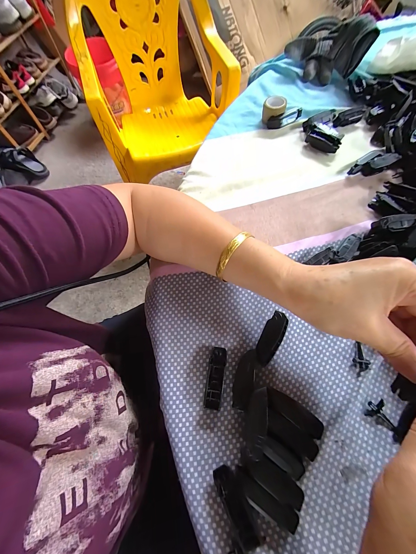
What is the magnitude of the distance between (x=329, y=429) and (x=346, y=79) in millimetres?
532

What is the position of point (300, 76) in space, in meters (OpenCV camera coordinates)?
(0.169, -0.367, 0.412)

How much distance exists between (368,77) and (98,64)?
158.4cm

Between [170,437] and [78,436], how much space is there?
7.9 centimetres

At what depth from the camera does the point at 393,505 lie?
0.400ft

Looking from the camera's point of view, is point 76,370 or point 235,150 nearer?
point 76,370

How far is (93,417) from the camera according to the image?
0.210 metres

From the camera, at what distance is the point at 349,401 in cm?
21.4

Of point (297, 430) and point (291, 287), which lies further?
point (297, 430)

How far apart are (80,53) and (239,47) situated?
104.9 centimetres

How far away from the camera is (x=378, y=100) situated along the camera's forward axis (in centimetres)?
35.1

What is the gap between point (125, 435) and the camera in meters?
0.245

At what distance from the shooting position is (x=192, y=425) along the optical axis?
215 millimetres

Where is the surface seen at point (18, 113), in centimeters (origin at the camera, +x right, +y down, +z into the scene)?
(-122.4, -105.7, 145.4)

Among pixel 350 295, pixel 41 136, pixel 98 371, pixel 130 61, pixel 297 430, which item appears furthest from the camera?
pixel 41 136

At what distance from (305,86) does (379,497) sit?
548 millimetres

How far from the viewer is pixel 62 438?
0.583ft

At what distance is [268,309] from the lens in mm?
251

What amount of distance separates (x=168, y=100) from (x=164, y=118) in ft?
0.365

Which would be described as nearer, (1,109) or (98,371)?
(98,371)

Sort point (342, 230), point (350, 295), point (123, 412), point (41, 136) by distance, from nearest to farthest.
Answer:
point (350, 295)
point (123, 412)
point (342, 230)
point (41, 136)

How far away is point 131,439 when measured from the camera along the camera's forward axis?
264 millimetres

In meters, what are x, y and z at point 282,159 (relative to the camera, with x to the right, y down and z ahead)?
(0.112, -0.176, 0.337)
